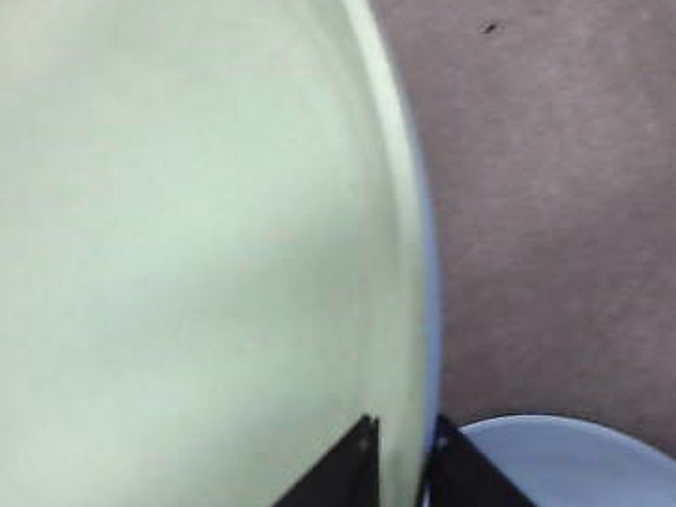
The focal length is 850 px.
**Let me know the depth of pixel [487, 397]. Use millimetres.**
356 mm

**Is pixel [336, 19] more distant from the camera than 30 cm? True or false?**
false

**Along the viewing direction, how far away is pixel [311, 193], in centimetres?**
15.1 cm

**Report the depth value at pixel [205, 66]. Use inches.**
6.5 in

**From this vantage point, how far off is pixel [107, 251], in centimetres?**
18.3 cm

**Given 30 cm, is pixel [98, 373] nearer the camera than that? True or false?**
true

